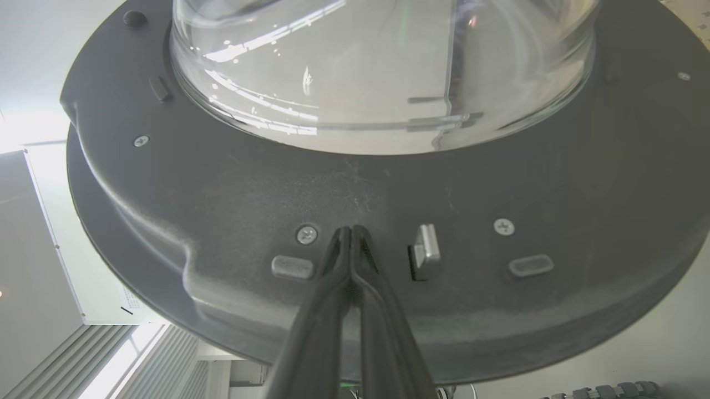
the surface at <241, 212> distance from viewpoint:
5 in
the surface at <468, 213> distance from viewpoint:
4 in
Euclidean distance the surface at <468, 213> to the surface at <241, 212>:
4 in
